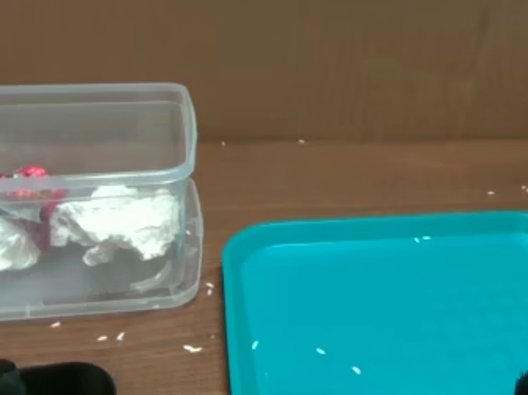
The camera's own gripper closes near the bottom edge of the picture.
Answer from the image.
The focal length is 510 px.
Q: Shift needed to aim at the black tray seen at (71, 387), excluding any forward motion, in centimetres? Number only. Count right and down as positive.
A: [-10.0, +12.3]
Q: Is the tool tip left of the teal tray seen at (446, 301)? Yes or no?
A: yes
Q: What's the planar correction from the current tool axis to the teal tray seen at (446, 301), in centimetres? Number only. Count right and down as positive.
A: [+12.7, +15.2]
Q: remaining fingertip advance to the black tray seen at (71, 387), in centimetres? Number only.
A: 12.0
